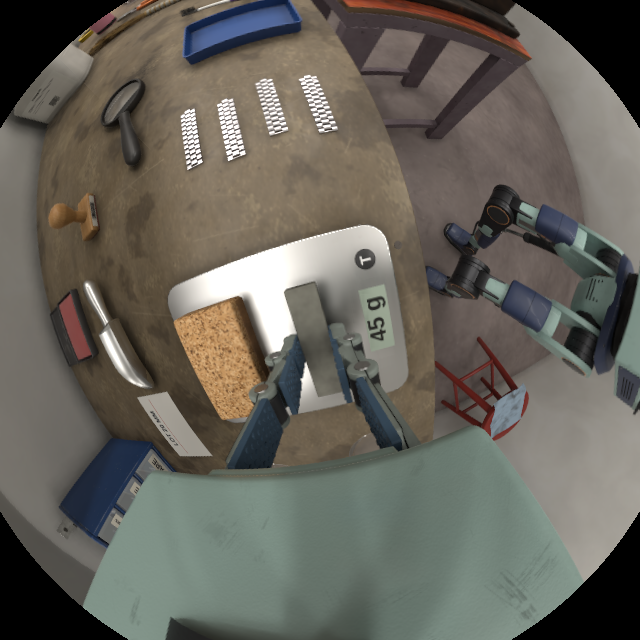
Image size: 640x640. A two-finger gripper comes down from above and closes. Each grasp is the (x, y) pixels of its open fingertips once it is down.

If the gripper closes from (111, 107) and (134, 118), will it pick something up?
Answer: No

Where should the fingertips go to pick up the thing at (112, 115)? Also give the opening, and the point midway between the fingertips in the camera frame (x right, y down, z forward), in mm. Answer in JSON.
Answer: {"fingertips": [[101, 131], [144, 99]], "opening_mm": 89, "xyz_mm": [-272, -280, 122]}

